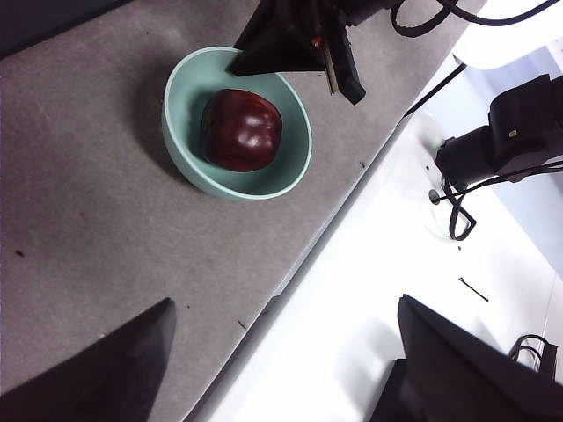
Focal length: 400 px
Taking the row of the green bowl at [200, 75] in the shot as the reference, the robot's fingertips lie below it.
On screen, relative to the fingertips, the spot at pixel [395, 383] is lower.
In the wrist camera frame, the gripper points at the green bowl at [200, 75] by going up.
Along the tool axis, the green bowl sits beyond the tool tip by 225mm.
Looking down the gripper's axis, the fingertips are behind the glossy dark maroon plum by 187mm.
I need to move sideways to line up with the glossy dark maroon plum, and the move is 35mm left.
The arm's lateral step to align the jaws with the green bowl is 70mm left.
